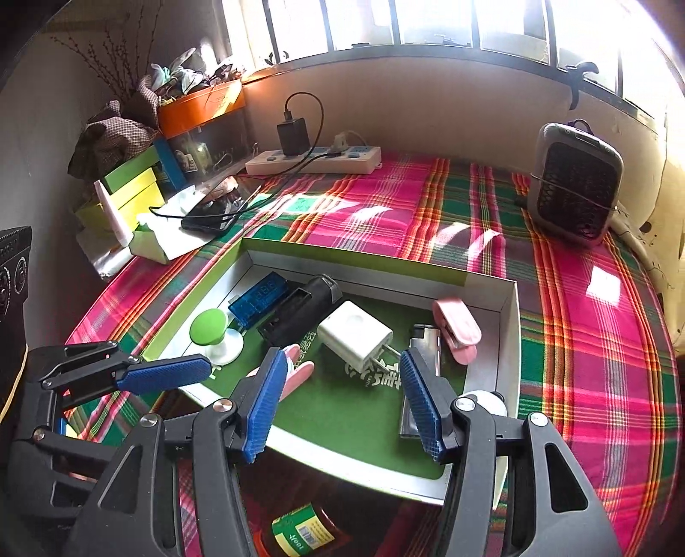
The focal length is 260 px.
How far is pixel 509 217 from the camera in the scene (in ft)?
0.90

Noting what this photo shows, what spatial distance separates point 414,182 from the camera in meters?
0.36

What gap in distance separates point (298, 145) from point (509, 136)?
0.38 m

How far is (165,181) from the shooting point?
1.614 ft

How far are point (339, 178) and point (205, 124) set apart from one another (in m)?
0.35

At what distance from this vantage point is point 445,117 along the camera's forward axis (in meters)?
0.37

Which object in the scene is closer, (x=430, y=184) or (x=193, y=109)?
(x=430, y=184)

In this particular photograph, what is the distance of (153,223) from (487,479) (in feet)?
1.25

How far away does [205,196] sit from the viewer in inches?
14.05

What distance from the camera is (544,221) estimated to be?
24.0 cm

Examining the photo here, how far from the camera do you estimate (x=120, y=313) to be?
0.820 ft

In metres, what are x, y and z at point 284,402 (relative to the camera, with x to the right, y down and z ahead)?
(-0.037, 0.077, 0.161)

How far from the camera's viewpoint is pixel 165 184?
49.5cm

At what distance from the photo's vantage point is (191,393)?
0.17m

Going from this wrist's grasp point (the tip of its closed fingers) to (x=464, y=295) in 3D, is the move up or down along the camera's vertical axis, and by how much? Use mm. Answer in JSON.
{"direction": "up", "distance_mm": 30}

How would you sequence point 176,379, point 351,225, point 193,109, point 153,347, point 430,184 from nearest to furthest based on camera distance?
point 176,379 < point 153,347 < point 351,225 < point 430,184 < point 193,109

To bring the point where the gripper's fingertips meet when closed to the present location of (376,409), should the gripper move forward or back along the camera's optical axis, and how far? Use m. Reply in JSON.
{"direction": "forward", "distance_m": 0.022}

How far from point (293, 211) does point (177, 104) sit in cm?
40.0

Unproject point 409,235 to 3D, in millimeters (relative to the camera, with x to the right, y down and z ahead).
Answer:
(72, -55, 266)

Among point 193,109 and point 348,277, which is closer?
point 348,277

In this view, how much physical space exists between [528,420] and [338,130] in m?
0.57

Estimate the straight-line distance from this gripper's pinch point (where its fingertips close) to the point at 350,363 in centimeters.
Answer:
4.2

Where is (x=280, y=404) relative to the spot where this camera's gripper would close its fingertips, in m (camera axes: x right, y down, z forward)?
(-0.041, 0.041, 0.031)

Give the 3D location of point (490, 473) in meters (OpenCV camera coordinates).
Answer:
(0.038, 0.048, 0.047)

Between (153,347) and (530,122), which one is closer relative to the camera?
(153,347)

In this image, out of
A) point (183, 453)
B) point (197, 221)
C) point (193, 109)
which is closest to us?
point (183, 453)

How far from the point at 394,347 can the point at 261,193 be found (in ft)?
1.13
